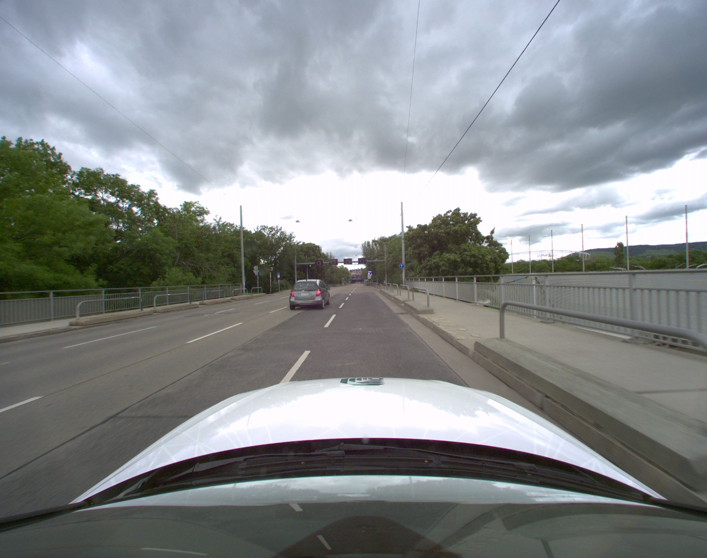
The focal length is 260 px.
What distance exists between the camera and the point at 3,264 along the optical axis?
10.7 m

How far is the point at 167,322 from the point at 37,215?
12348 mm

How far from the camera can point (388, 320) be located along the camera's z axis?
9.46 metres

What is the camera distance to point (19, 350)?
6708 mm

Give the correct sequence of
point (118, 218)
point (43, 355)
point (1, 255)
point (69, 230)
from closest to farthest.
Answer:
point (43, 355) → point (1, 255) → point (69, 230) → point (118, 218)

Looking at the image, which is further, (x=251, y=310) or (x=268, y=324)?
(x=251, y=310)

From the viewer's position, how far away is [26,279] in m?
12.0

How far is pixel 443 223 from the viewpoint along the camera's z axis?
24.5 m

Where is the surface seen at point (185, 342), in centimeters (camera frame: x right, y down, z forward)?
(-435, 161, 665)

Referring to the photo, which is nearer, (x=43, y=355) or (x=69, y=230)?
(x=43, y=355)

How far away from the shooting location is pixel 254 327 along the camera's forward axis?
28.2 feet

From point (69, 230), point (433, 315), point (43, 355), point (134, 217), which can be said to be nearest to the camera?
point (43, 355)

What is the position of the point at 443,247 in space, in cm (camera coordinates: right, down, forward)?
(909, -314, 2818)

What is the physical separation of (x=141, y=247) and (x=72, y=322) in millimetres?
14277

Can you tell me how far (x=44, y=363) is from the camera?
528cm

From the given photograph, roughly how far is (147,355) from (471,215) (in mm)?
25306

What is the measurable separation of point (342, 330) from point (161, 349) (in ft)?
14.4

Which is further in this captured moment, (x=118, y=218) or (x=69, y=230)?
(x=118, y=218)

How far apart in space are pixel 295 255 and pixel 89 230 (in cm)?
4259

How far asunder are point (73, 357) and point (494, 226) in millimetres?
25846

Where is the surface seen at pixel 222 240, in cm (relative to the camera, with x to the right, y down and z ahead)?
(-2044, -549, 3982)

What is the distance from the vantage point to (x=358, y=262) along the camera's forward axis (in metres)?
58.3

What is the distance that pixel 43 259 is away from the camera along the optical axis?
15.9 meters
